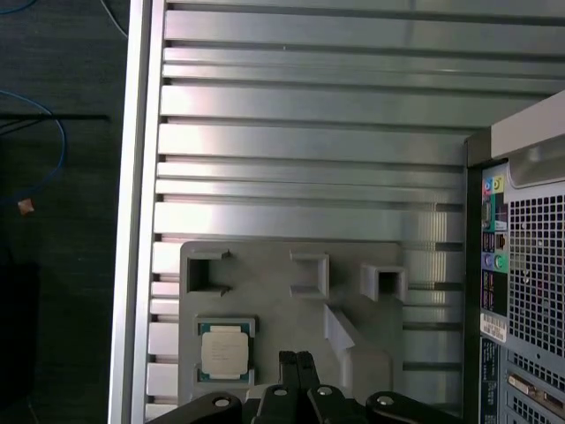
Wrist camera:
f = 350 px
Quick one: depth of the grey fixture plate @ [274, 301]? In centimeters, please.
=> 34.1 centimeters
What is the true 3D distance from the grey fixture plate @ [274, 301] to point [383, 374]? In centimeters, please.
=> 15.5 centimeters
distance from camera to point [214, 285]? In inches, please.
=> 13.4 inches
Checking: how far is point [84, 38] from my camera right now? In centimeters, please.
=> 122.6 centimeters
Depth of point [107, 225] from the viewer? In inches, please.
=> 47.2 inches
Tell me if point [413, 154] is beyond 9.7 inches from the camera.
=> Yep
